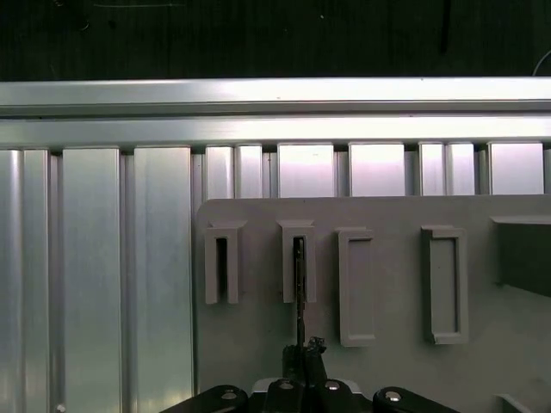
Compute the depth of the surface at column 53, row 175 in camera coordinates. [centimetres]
Roughly 18.8 centimeters from the viewpoint.
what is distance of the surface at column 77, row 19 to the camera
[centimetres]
Looks like 100.9 centimeters.
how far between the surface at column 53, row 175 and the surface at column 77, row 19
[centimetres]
Around 109.4 centimeters.
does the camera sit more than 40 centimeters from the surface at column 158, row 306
No.
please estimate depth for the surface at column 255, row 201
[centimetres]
It's about 18.2 centimeters away.
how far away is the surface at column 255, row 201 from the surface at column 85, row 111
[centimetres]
It's about 10.6 centimeters.
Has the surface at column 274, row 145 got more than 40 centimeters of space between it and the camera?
No.
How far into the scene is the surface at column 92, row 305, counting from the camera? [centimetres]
Roughly 18.4 centimeters from the viewpoint.
